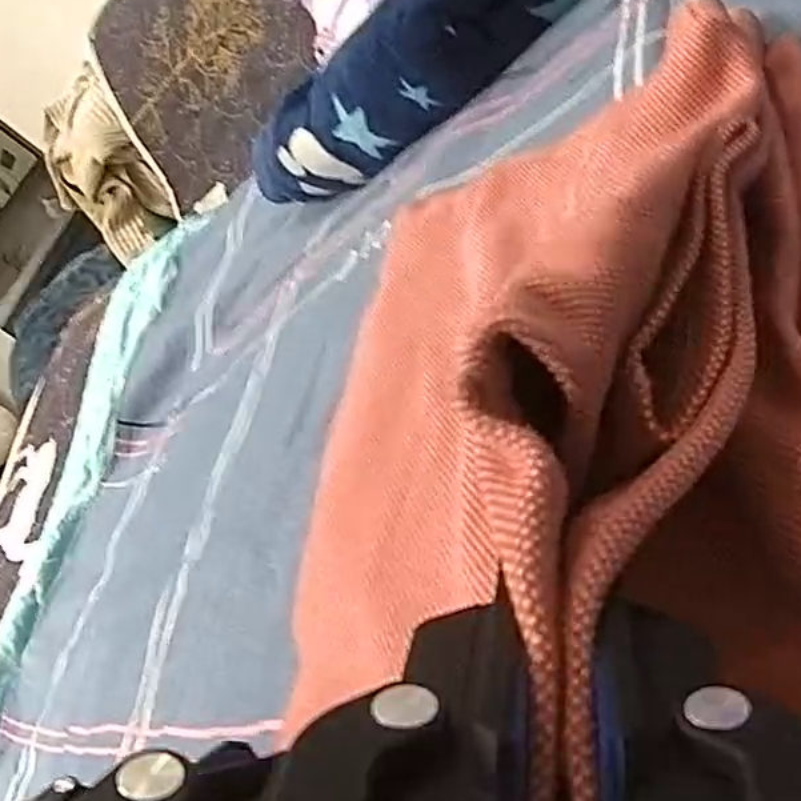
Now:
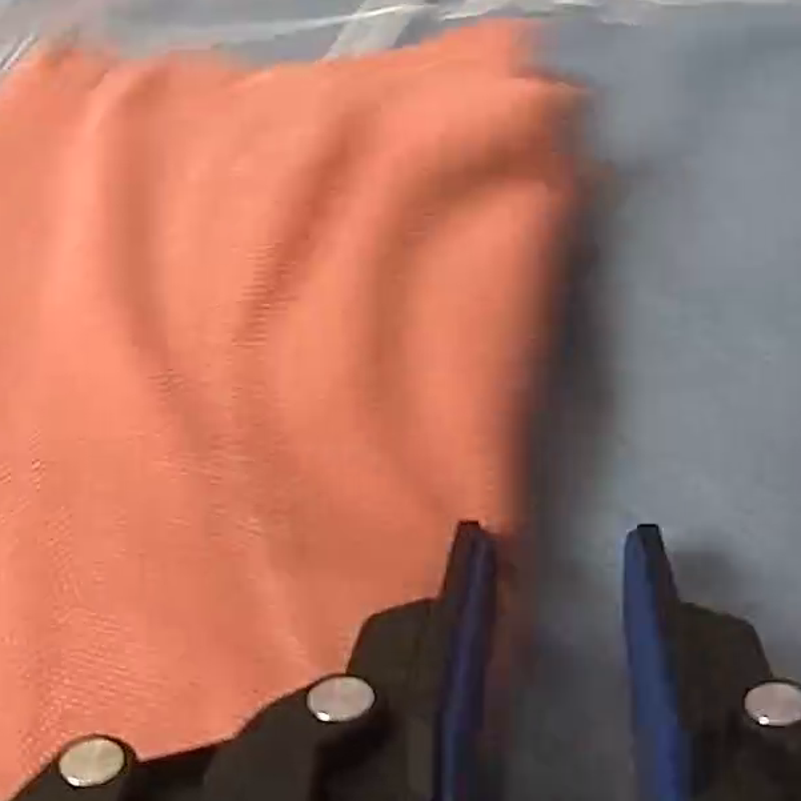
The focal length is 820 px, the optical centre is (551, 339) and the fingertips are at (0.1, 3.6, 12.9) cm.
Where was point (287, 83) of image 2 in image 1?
[592, 130]
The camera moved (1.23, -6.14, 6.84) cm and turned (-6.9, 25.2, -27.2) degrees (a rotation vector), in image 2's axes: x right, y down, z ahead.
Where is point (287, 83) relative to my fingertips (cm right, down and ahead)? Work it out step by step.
Match in image 1: (592, 130)
Lens distortion: too large to triangulate
Depth by eye ≈ 21.0 cm
Right of the camera ≈ -7.3 cm
Down from the camera ≈ -7.1 cm
From the fingertips = (right, down, depth) − fingertips = (-7.3, -7.1, 21.0) − (0.1, 3.6, 12.9) = (-7.4, -10.7, 8.1) cm
Would the fingertips close on that exact spot? no
